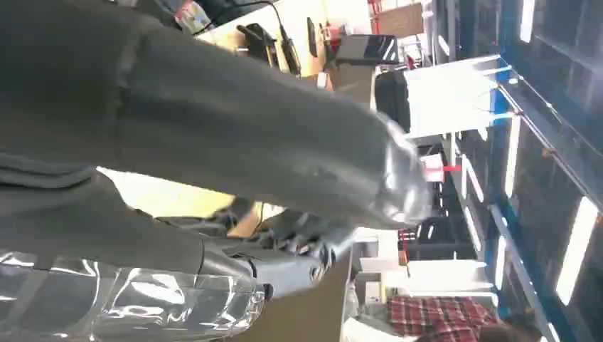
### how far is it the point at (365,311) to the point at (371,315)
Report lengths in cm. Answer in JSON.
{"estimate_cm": 7.2}

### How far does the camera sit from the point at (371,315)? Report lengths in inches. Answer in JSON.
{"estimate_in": 92.3}

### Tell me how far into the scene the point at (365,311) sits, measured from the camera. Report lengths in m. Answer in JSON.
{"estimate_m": 2.408}

